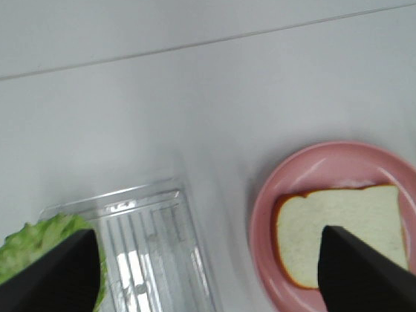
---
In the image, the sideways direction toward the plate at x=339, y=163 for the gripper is right.
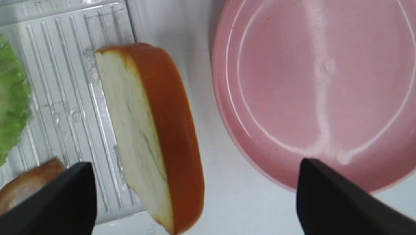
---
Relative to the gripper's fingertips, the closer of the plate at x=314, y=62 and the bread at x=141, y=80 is the bread.
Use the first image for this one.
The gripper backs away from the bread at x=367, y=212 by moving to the left.
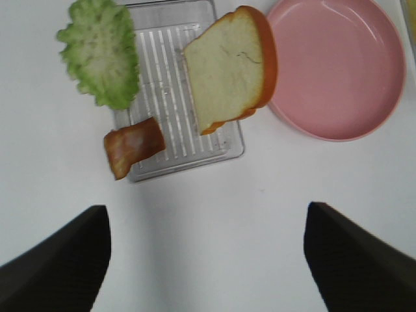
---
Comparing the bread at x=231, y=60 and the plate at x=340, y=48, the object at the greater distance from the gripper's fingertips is the plate.
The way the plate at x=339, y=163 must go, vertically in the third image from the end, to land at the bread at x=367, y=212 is down.
